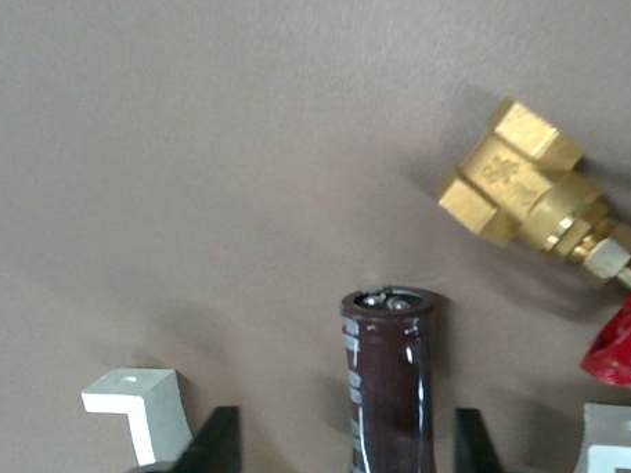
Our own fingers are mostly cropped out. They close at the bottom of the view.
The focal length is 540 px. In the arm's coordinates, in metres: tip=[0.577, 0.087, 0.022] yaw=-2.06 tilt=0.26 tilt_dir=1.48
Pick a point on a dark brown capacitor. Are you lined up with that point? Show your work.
Dark brown capacitor: at (390, 393)
Where the gripper would land: (346, 448)
Offset right in the picture ≈ 0.014 m
Offset up in the picture ≈ 0.020 m
Picture right, in the arm's axes = (cos(yaw), sin(yaw)) = (cos(-2.06), sin(-2.06)) = (-0.470, -0.883)
Picture up, in the arm's axes = (-sin(yaw), cos(yaw)) = (0.883, -0.470)
Move = offset right × picture right + offset up × picture up = 0.014 × (-0.470, -0.883) + 0.020 × (0.883, -0.470) = (0.011, -0.022) m
Target = tip + move = (0.577, 0.087) + (0.011, -0.022) = (0.588, 0.065) m
Distance to move = √(0.011² + (-0.022)²) = 0.025 m
Lined up (within 0.02 m)? 0.025 ≥ 0.02, so no
